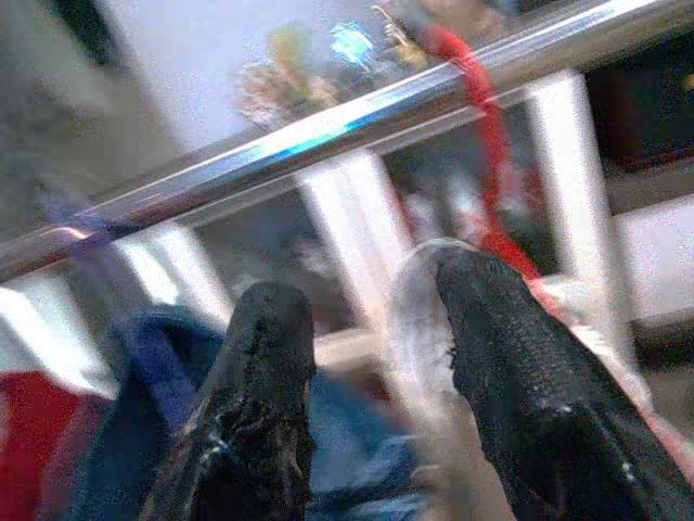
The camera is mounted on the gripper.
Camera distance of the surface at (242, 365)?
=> Looks like 6.9 cm.
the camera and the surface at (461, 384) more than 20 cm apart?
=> No
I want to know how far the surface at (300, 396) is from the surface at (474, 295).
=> It comes to 3.5 cm.
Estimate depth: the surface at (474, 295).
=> About 7.9 cm.
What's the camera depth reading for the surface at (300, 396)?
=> Around 7.4 cm.
